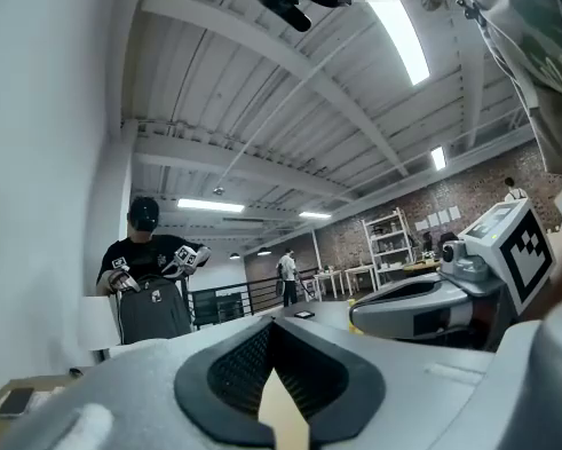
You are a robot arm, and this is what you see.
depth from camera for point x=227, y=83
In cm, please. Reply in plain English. The distance from the camera to point x=227, y=83 is 148 cm.
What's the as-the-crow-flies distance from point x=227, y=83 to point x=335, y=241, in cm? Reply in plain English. The real-world distance between point x=227, y=83 and point x=335, y=241 is approximately 507 cm.
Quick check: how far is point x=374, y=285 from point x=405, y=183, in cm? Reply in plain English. The segment joining point x=374, y=285 and point x=405, y=183 has a length of 287 cm.
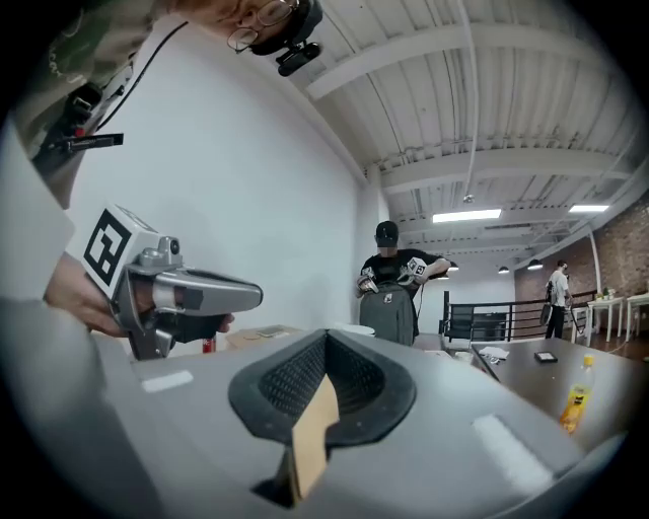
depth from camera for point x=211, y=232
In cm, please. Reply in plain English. The distance from the camera to point x=211, y=232 is 58 cm.
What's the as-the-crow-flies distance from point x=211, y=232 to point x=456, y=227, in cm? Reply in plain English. The real-world distance between point x=211, y=232 and point x=456, y=227 is approximately 480 cm.
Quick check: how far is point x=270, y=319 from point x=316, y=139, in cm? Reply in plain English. The segment joining point x=270, y=319 and point x=316, y=139 has a length of 159 cm.
